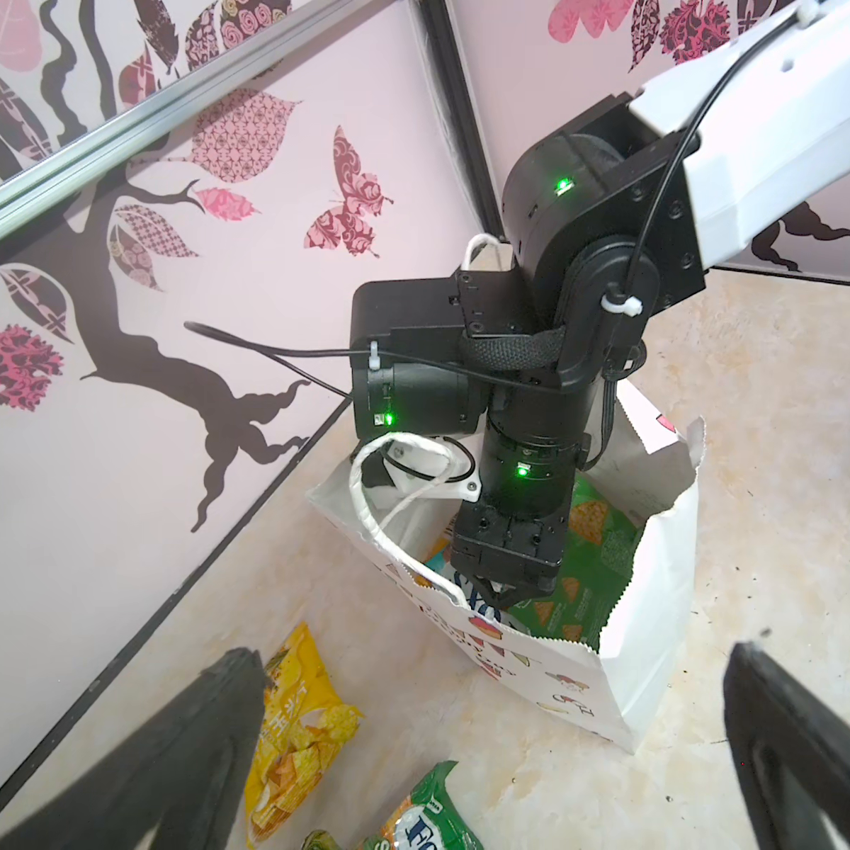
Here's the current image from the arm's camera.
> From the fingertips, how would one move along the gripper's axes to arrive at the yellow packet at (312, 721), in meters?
left 0.160 meters, then down 0.358 meters, then forward 0.213 meters
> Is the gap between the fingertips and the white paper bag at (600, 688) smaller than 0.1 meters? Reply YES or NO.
NO
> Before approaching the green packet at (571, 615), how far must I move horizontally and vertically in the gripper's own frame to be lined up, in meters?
right 0.070 meters, then down 0.216 meters
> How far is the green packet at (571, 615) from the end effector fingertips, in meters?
0.304 meters
